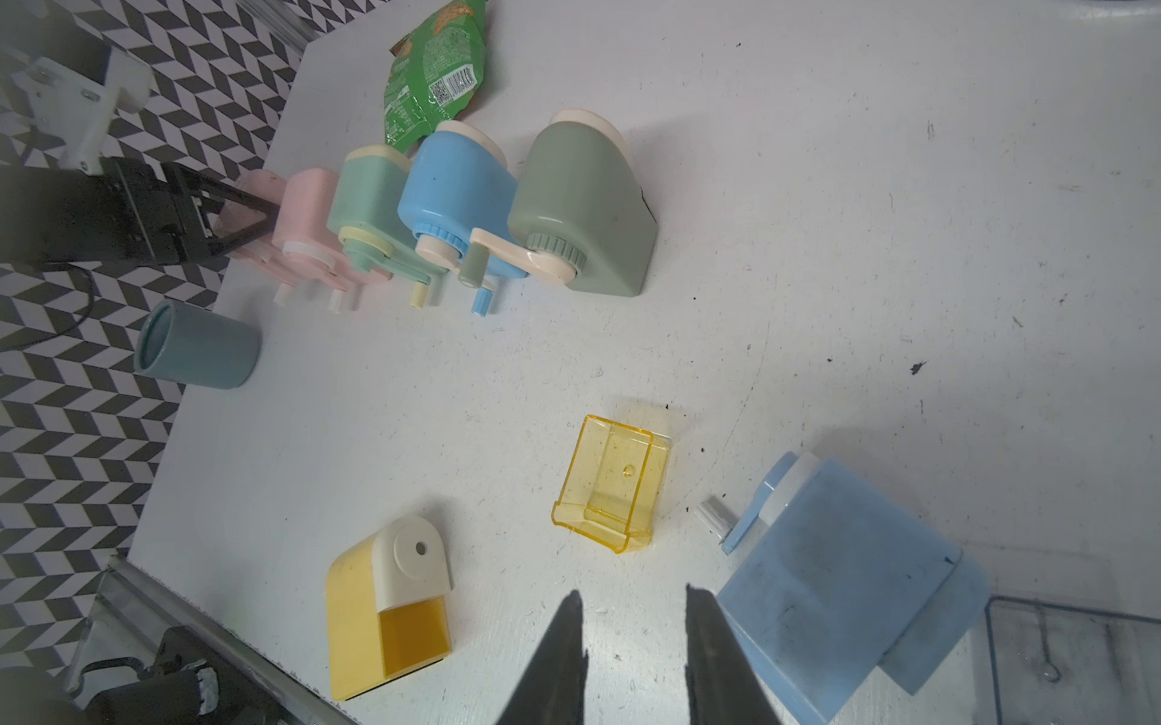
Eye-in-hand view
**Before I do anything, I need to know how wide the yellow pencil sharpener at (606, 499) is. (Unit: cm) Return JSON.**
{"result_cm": 5.4}

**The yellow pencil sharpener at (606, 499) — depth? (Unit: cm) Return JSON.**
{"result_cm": 23.1}

